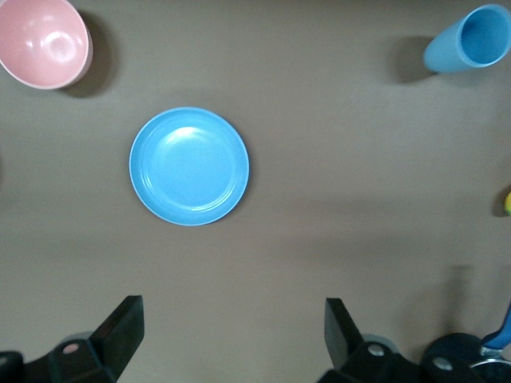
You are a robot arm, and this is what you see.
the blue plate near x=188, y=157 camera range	52.9cm
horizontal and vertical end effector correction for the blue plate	10.3cm to the left, then 7.7cm up
